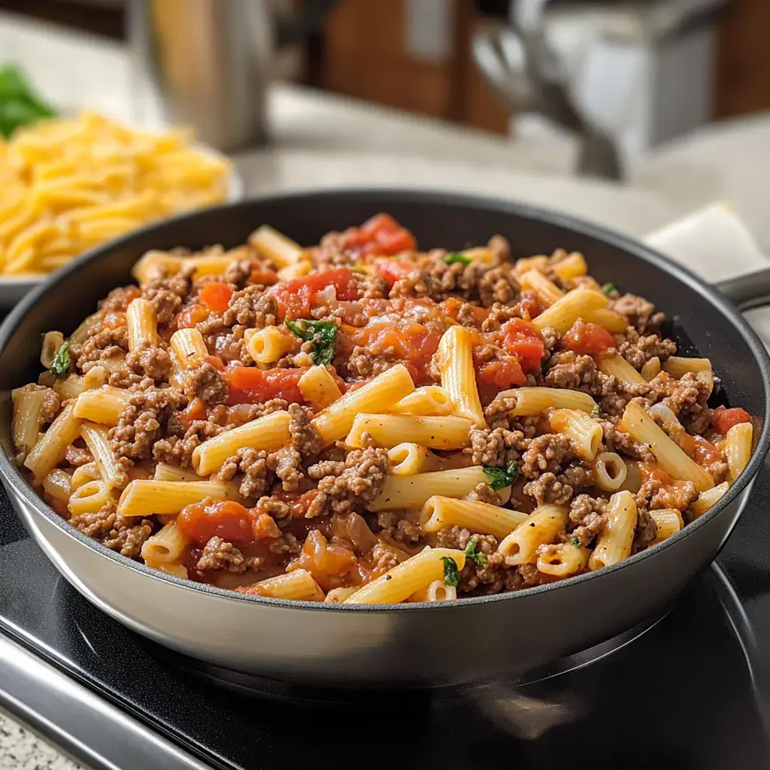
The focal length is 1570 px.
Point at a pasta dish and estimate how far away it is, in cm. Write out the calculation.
Location: (374, 419)
Edge pixels: (18, 413), (750, 429)
Apparent size = √((750 - 18)² + (429 - 413)²) = 732 px
Actual size ≈ 27.3 cm
Depth = focal length × actual size / apparent size = 1570 × 27.3 / 732 = 58.6 cm
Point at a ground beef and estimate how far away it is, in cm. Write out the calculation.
Location: (352, 483)
Edge pixels: (308, 517), (386, 455)
Apparent size = √((386 - 308)² + (517 - 455)²) = 100 px
Actual size ≈ 3.5 cm
Depth = focal length × actual size / apparent size = 1570 × 3.5 / 100 = 55.0 cm
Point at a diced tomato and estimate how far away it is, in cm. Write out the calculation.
Location: (308, 290)
Edge pixels: (277, 301), (353, 280)
Apparent size = √((353 - 277)² + (301 - 280)²) = 79 px
Actual size ≈ 3.1 cm
Depth = focal length × actual size / apparent size = 1570 × 3.1 / 79 = 61.6 cm
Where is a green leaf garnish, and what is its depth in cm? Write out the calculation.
Location: (317, 339)
Edge pixels: (289, 320), (333, 357)
Apparent size = √((333 - 289)² + (357 - 320)²) = 57 px
Actual size ≈ 2.2 cm
Depth = focal length × actual size / apparent size = 1570 × 2.2 / 57 = 60.6 cm
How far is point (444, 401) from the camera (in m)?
0.58
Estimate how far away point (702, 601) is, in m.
0.57
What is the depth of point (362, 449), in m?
0.57
